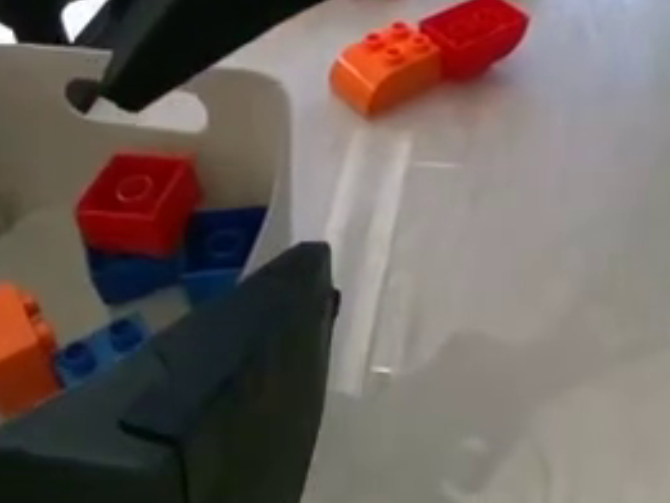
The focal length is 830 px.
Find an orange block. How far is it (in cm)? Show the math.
Pixel: (388, 68)
Edge pixels: (337, 92), (433, 44)
Size in the image = √((433 − 337)² + (92 − 44)²) = 107 px
True size ≈ 5.2 cm
Depth = focal length × true size / size in the image = 830 × 5.2 / 107 = 40.3 cm
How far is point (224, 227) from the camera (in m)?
0.31
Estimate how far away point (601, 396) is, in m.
0.29
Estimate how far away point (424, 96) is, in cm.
41.3
